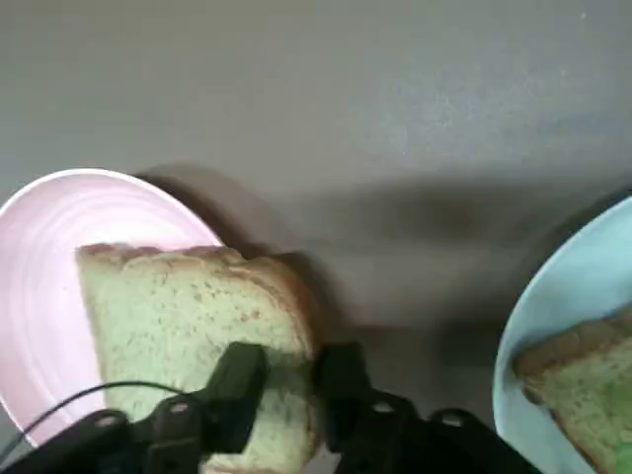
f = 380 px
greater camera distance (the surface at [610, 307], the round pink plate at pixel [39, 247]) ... round pink plate at pixel [39, 247]
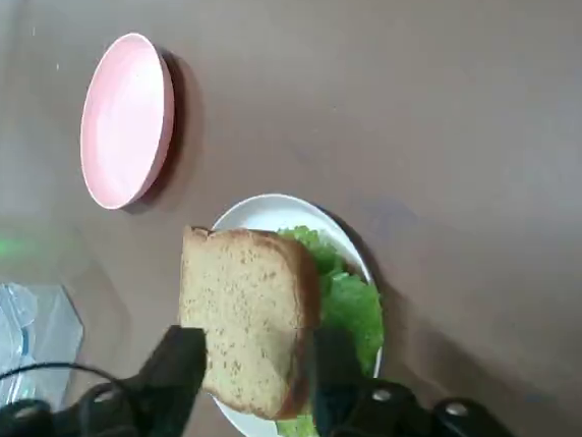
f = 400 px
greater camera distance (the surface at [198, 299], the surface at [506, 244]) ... surface at [198, 299]
